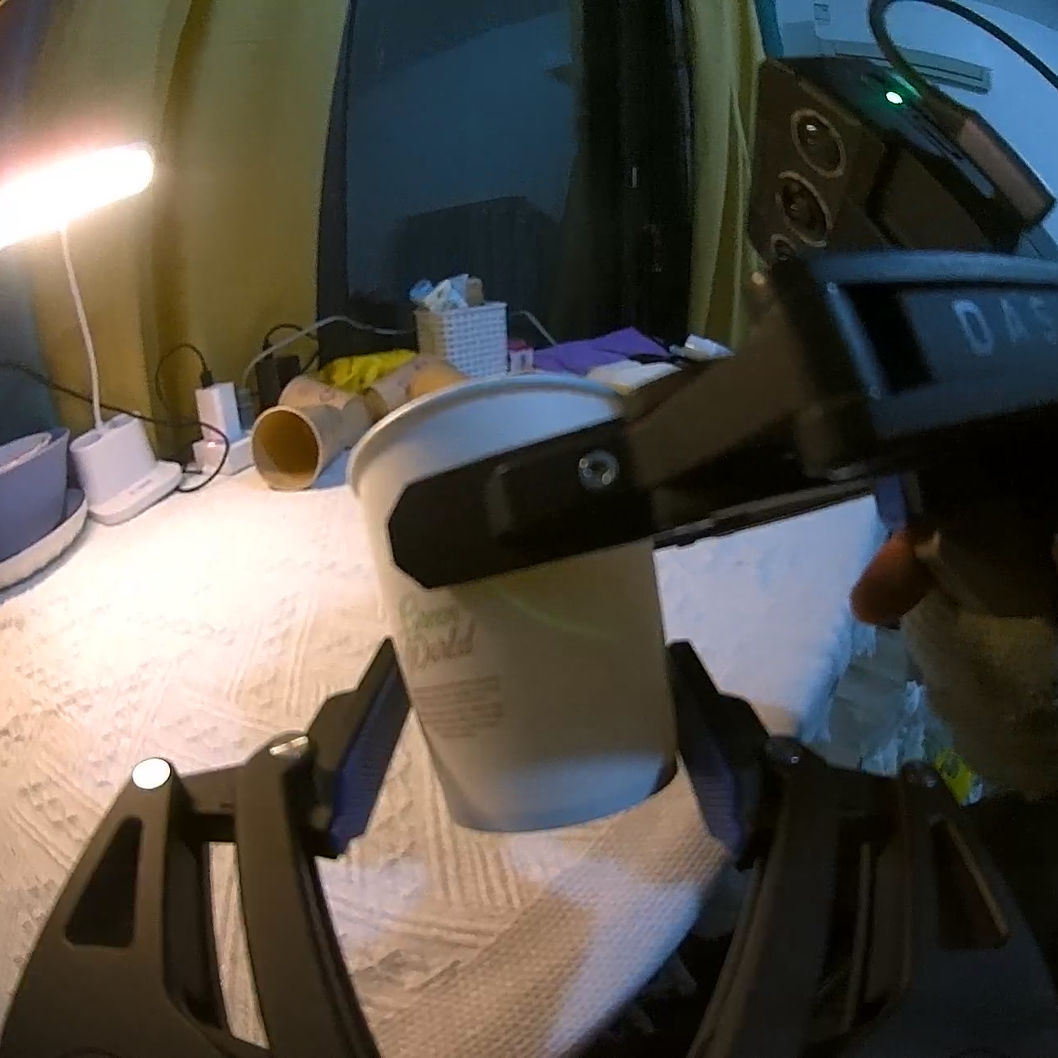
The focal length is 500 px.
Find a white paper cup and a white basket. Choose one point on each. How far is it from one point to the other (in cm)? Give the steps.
White paper cup: pixel (534, 674), depth: about 8.3 cm
White basket: pixel (470, 339), depth: about 61.0 cm
Gap in the image plane: about 27.9 cm
Depth gap = 61.0 - 8.3 = 52.7 cm
Straight-line distance = sqrt(gap in the image plane^2 + depth gap^2) = sqrt(27.9^2 + 52.7^2) = 59.6 cm
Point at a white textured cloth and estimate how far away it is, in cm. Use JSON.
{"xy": [190, 633], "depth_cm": 22.6}
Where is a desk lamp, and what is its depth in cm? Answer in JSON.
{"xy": [122, 479], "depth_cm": 36.6}
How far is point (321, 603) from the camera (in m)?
0.259
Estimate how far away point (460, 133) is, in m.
0.658
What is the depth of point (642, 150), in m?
0.953
